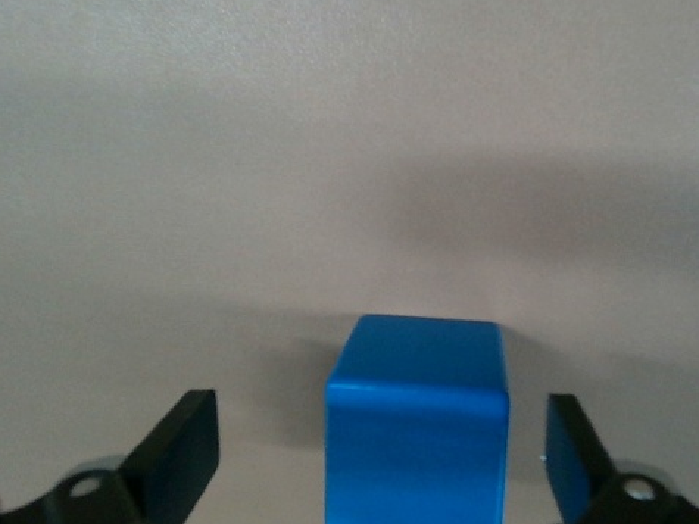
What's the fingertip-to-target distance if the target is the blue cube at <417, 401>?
About 1.9 cm from the blue cube at <417, 401>.
